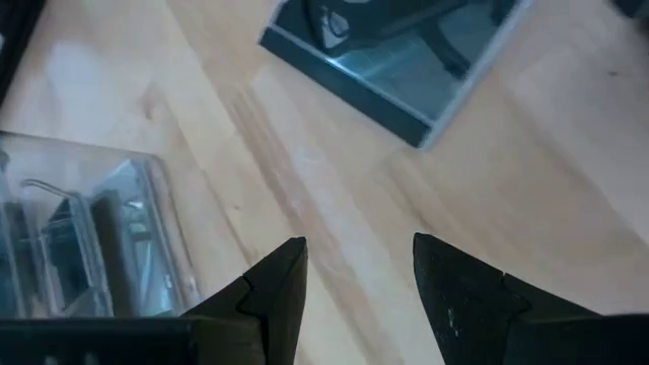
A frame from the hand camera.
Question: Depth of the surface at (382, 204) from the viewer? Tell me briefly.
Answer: In this image, the depth of the surface at (382, 204) is roughly 6.8 inches.

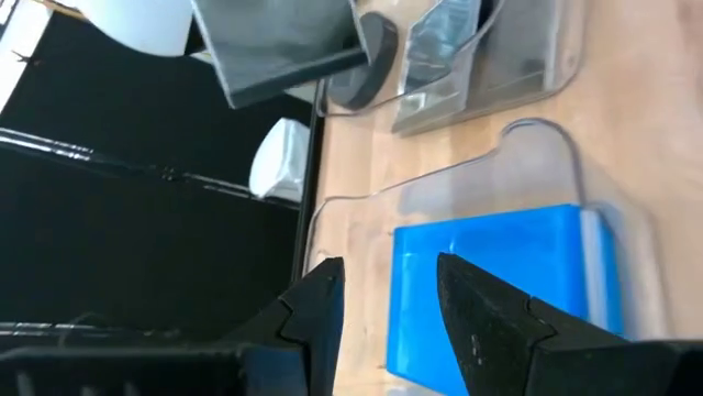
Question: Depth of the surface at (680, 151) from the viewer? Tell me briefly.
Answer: In this image, the depth of the surface at (680, 151) is roughly 8.1 inches.

